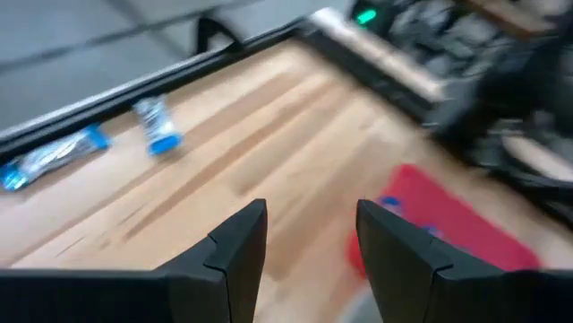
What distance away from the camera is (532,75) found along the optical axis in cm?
37.3

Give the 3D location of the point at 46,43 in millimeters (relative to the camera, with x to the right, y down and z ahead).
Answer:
(-1302, -646, 1543)

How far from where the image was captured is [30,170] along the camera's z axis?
276mm

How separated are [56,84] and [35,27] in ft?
1.630

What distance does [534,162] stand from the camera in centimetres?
52.7

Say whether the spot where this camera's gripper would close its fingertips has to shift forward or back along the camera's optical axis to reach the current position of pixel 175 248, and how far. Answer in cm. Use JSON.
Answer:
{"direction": "forward", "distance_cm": 17.2}

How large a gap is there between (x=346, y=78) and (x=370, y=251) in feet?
1.620

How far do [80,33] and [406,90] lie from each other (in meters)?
1.914

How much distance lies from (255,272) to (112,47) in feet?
6.592

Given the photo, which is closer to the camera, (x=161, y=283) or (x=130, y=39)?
(x=161, y=283)

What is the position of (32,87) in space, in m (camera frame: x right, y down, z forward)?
(-1.211, -0.361, 1.359)

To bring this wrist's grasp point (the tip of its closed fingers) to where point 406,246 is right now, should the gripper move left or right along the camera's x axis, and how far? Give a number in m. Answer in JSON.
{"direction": "right", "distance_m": 0.018}

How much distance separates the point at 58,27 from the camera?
64.70 inches

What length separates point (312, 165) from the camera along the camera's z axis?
39.3 cm

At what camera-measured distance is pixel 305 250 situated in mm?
317

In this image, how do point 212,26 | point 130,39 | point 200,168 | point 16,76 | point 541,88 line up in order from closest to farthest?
point 200,168 → point 541,88 → point 212,26 → point 16,76 → point 130,39

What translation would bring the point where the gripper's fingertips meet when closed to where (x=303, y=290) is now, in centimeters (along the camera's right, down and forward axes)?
(0.5, 10.8, 18.2)

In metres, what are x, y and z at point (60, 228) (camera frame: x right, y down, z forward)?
(-0.210, 0.059, 0.264)

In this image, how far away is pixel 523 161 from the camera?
0.501 meters

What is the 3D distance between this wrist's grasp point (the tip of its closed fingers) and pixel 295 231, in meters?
0.225

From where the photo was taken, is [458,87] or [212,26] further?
[458,87]

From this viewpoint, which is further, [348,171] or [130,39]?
[130,39]

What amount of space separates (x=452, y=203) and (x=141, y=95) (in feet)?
1.314

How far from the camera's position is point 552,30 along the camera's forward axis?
37.1 cm

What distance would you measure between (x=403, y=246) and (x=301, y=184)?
298mm

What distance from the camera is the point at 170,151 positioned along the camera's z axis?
34.5 centimetres

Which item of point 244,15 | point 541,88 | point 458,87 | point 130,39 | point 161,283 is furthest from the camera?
point 244,15
